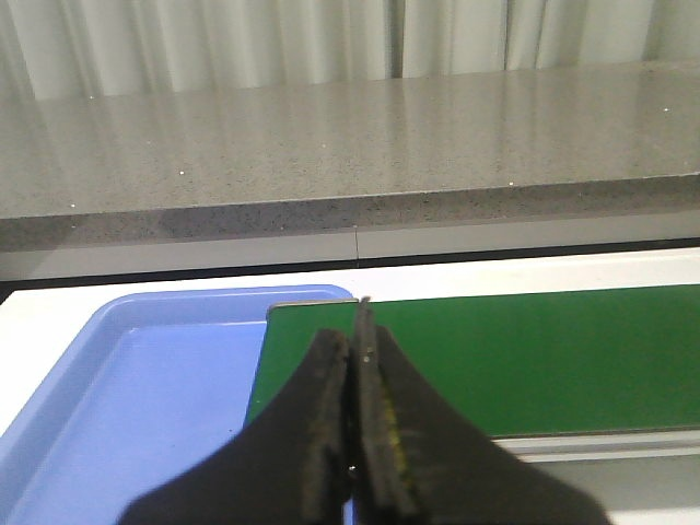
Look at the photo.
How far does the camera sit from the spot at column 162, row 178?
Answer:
Around 26.9in.
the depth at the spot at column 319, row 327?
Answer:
Maybe 17.1in.
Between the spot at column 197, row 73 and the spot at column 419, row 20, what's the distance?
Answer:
Roughly 17.6in in a straight line.
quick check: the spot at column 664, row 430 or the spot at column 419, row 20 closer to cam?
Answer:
Closer: the spot at column 664, row 430
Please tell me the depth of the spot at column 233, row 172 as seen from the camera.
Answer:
About 27.2in from the camera.
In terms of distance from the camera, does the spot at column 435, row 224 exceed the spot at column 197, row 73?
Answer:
No.
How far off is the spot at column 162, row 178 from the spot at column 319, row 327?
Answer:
About 14.2in apart.
